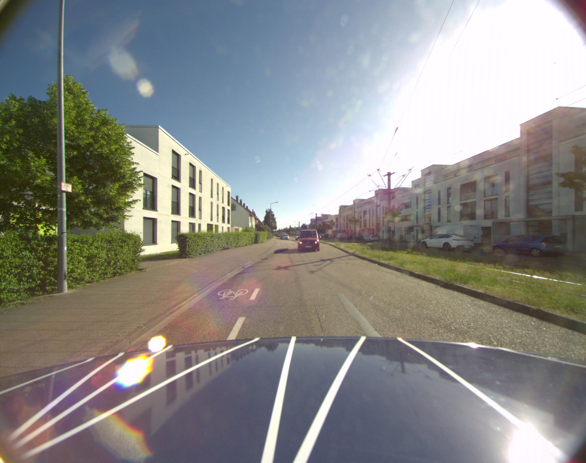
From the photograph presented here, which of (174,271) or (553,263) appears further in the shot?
(553,263)

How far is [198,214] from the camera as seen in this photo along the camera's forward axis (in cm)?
2134

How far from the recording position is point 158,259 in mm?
11449

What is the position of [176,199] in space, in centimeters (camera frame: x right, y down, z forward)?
(-998, -287, 1737)

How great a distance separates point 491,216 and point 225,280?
3231cm

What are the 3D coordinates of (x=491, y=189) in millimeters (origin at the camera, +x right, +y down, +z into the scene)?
(24110, -5377, 25157)

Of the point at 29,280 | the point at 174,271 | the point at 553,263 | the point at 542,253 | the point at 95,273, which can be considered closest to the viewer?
the point at 29,280

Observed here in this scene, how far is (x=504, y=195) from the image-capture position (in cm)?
2357

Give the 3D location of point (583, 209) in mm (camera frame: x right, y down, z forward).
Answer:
(24323, -2045, 17316)

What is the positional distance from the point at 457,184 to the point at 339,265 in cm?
3073

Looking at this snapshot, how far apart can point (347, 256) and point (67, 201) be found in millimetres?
12711

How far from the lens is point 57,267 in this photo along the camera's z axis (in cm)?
478

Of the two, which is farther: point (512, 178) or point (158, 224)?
point (512, 178)

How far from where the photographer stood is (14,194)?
16.6 feet

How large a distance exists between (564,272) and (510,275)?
227 cm

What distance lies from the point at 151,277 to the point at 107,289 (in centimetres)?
154

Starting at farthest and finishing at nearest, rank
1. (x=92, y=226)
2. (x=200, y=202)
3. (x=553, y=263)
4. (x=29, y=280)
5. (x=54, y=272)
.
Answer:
1. (x=200, y=202)
2. (x=553, y=263)
3. (x=92, y=226)
4. (x=54, y=272)
5. (x=29, y=280)

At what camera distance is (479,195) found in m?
26.5

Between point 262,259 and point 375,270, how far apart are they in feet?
25.1

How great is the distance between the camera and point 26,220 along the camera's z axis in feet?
18.2

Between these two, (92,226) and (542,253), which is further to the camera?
(542,253)

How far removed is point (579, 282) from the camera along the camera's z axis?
6.38m

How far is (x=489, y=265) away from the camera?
9350 millimetres
